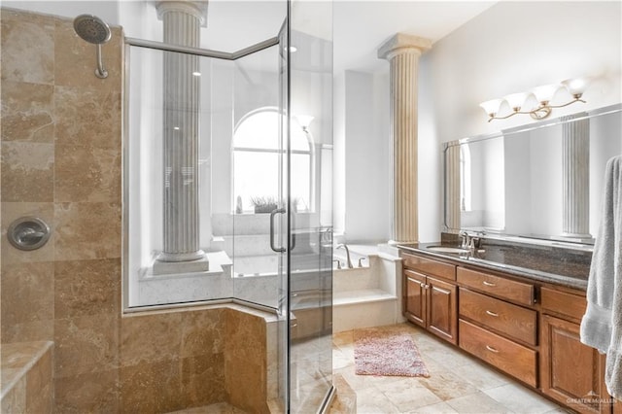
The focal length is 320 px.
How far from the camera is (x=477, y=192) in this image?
9.85 ft

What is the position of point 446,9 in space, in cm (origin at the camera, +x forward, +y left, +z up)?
(298, -125, 183)

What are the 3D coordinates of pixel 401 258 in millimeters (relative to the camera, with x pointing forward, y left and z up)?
(3158, -890, -509)

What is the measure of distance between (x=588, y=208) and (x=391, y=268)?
1.62 m

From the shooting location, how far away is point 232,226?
6.38 ft

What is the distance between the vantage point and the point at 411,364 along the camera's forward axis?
2.32 meters

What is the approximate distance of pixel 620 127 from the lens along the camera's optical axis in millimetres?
1968

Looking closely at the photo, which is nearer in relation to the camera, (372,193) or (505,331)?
(505,331)

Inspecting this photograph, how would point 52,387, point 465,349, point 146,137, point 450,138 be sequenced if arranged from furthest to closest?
point 450,138, point 465,349, point 146,137, point 52,387

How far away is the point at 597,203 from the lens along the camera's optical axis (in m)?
2.06

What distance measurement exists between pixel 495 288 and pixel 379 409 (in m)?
1.08

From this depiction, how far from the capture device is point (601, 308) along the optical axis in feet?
4.70

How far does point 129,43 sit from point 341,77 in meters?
3.22

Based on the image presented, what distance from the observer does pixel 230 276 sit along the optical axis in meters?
1.94

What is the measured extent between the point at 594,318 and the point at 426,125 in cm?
270

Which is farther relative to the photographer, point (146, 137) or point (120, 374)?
point (146, 137)

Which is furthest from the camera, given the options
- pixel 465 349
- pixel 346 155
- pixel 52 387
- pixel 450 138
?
pixel 346 155

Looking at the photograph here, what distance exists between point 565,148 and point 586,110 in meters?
0.28

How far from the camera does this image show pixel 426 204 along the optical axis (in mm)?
3686

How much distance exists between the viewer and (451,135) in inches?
134

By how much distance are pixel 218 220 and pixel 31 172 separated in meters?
0.97

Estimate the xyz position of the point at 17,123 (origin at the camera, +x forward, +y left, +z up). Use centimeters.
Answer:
(149, 135, 38)

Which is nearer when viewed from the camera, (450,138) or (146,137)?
(146,137)
